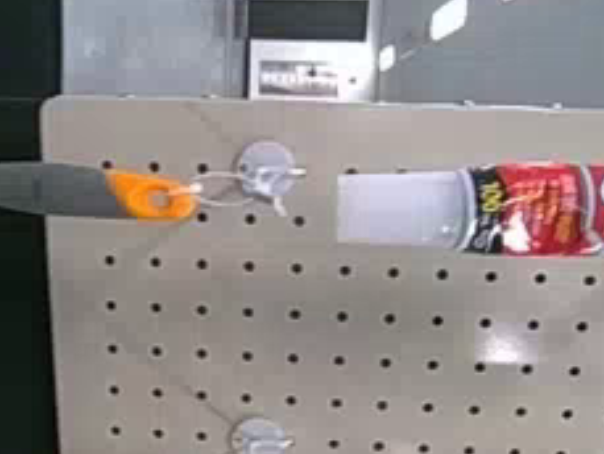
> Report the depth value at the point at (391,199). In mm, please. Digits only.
249
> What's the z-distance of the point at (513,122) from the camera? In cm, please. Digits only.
33.3
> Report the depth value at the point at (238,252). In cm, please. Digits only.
34.3
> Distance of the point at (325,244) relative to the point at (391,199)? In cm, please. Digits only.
9.9
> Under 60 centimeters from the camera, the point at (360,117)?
Yes.
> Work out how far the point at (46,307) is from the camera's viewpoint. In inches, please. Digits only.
14.3
